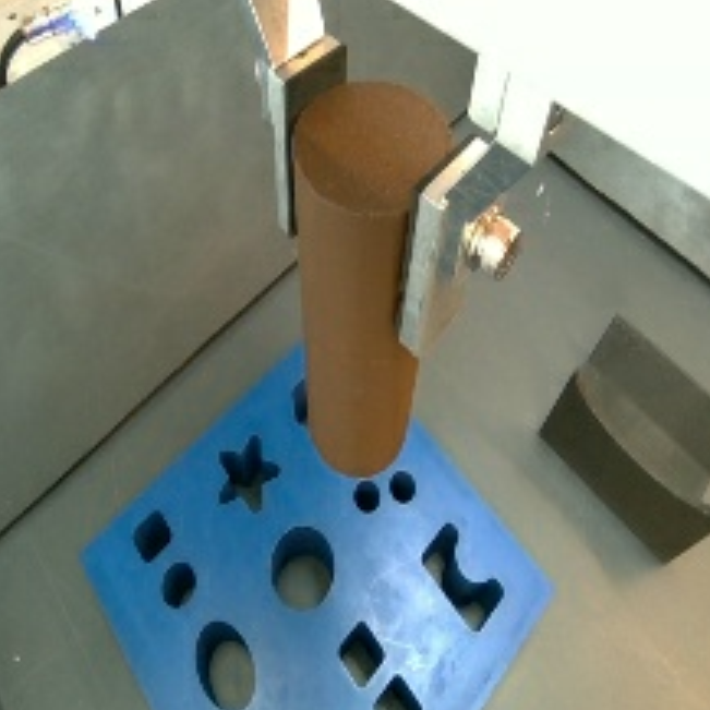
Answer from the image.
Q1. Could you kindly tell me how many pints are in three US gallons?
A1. There are 24 US pints in three US gallons.

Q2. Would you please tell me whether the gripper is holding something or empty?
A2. The gripper is closed around an object and holding it.

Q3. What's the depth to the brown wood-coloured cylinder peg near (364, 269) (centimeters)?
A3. 13.2

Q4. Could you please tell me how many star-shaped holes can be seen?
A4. There is one star-shaped hole.

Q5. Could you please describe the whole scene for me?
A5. A gripper with metal jaws holds a brown cylinder above a blue board with holes of various shapes. The board lies on a grey surface, and a dark block with a curved cut-out sits to the right. A plain grey panel is on the left, and part of a white object is at the top right.

